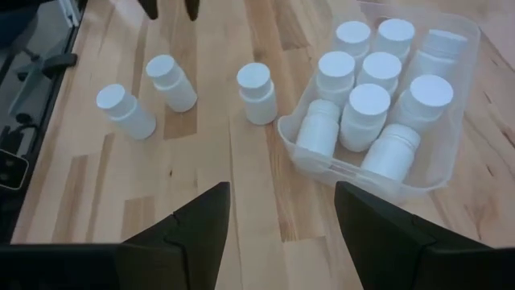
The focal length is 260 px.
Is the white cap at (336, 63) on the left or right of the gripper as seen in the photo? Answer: right
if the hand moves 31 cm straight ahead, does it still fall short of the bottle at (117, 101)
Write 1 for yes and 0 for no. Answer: 0
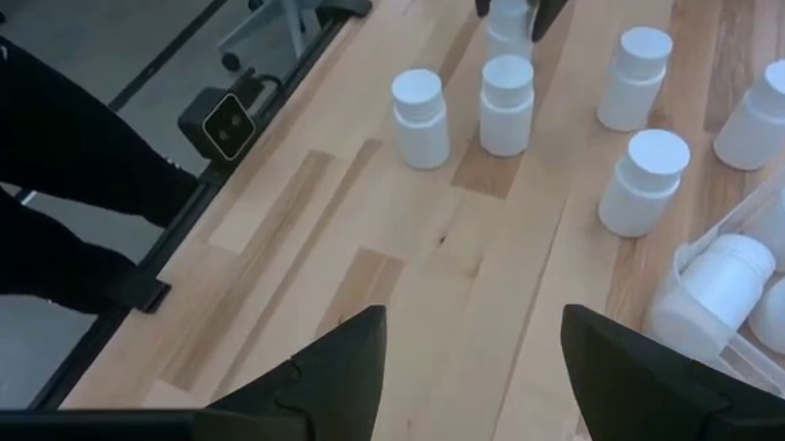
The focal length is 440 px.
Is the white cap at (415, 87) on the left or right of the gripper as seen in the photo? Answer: left
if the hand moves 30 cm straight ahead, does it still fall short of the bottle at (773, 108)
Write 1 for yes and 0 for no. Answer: 0
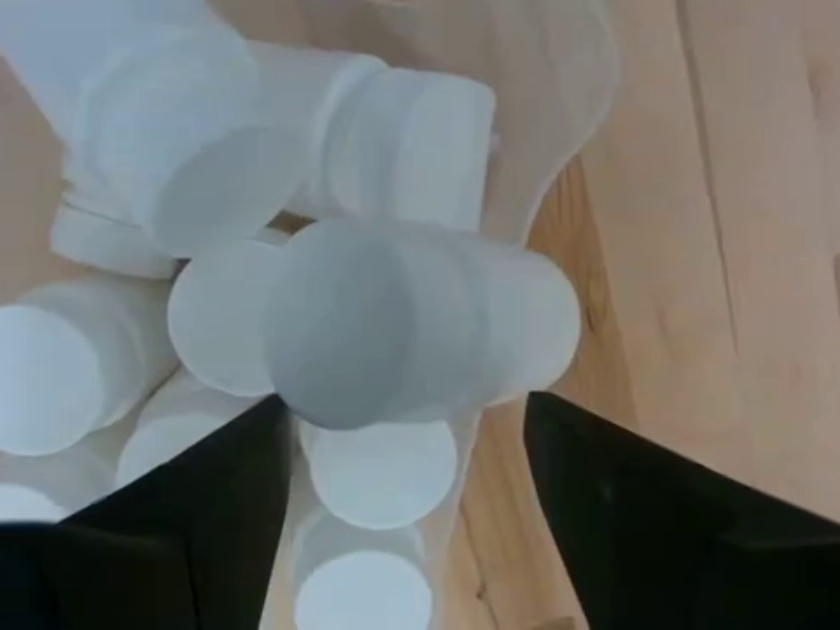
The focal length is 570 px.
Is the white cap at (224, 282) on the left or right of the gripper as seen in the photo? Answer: left
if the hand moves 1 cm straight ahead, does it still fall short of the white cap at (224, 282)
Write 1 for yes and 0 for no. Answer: 1
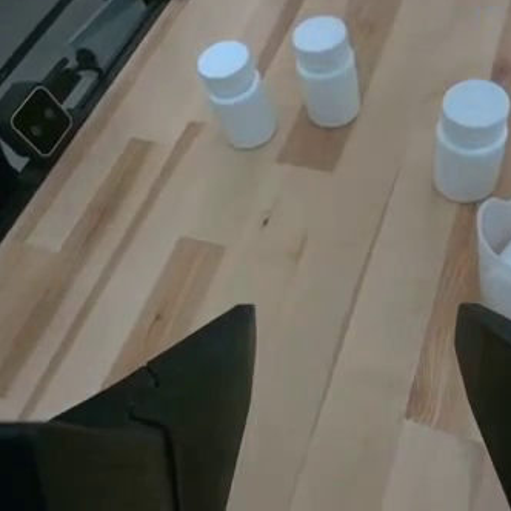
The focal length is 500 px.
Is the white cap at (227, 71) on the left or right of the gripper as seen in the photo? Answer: left
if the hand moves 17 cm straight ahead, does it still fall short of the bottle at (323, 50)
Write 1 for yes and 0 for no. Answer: 1
